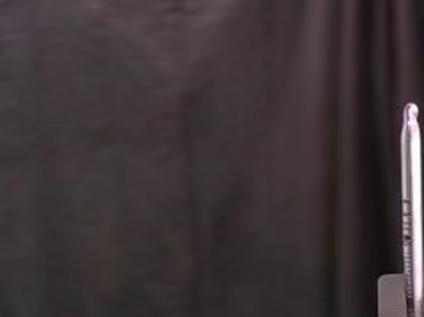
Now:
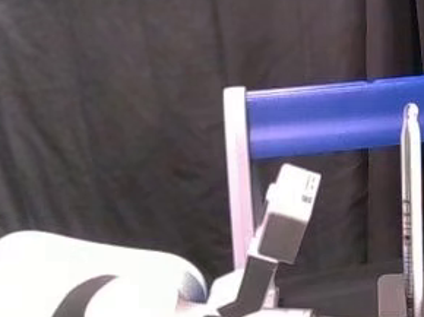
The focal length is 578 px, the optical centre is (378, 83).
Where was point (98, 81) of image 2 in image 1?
[65, 254]
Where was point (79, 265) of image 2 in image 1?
out of view
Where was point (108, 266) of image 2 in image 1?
out of view
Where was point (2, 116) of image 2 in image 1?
out of view
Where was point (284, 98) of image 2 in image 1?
out of view
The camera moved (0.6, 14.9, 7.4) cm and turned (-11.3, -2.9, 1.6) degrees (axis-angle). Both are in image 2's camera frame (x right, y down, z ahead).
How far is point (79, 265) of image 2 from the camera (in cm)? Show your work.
In image 1: out of view, so can't triangulate
Depth by eye ~ 42.5 cm
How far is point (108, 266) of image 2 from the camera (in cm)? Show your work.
In image 1: out of view, so can't triangulate
Depth by eye ~ 42.7 cm
